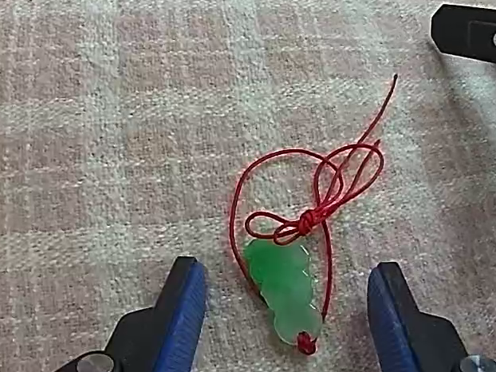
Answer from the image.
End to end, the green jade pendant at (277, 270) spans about 25 mm.
